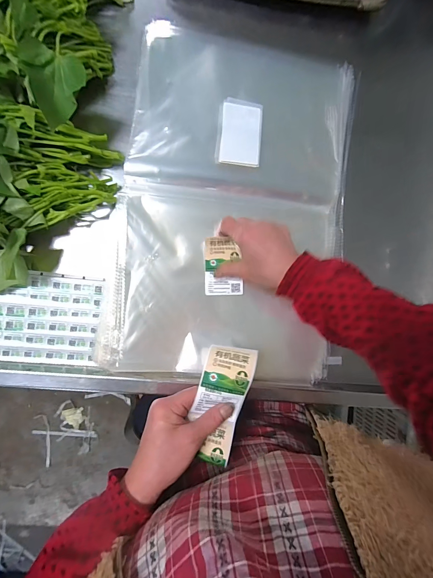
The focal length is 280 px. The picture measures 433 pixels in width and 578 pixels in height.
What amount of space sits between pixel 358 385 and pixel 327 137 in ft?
1.237

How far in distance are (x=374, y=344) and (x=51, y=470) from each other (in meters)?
1.308

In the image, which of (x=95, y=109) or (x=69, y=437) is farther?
(x=69, y=437)

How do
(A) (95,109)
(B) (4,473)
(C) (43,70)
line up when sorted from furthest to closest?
(B) (4,473), (A) (95,109), (C) (43,70)

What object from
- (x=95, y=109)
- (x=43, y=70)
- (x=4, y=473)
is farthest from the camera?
(x=4, y=473)

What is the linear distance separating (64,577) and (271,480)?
19.2cm

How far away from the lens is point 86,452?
109.2 cm

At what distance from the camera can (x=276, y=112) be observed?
416 mm

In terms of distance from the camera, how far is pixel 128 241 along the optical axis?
15.44 inches

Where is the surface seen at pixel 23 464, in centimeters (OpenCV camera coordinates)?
(-74.7, 67.9, 107.9)

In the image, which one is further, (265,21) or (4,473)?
(4,473)

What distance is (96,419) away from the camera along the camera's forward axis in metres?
1.127

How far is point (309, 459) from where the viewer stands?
27.1cm

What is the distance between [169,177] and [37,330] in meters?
0.286

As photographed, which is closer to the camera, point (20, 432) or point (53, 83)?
point (53, 83)

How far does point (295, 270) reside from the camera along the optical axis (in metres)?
0.316

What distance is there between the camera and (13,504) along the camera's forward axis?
106.2 centimetres

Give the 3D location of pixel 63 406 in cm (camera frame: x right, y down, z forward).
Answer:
(-60.2, 46.1, 109.6)

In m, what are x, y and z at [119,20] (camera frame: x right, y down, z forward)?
(-0.146, -0.403, 0.418)

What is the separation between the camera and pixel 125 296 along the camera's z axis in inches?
15.35

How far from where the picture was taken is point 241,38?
0.423 meters

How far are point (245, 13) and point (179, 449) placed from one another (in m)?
0.613

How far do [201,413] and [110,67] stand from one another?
0.484m
